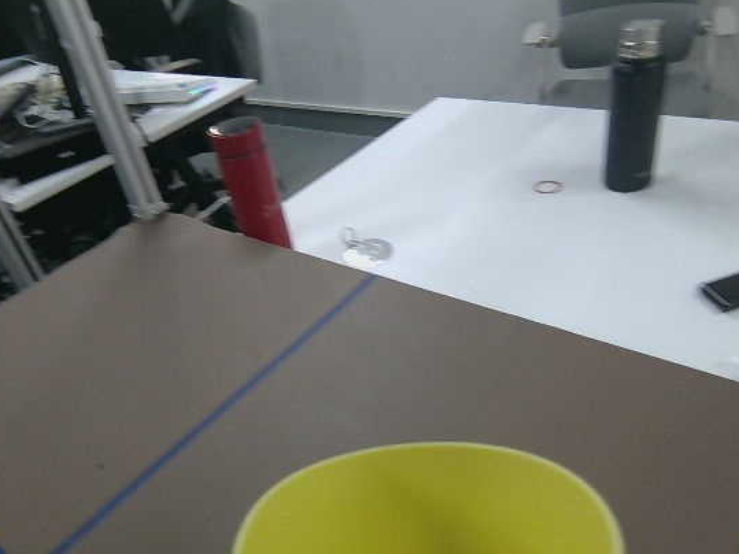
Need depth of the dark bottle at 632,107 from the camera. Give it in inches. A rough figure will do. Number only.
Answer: 33
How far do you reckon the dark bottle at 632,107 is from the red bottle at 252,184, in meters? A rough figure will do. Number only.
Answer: 0.51
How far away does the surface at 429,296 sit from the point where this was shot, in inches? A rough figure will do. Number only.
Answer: 25
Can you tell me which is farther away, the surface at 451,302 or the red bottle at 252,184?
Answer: red bottle at 252,184
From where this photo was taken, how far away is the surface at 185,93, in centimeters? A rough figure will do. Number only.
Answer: 171
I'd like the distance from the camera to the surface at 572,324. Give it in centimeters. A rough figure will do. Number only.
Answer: 66
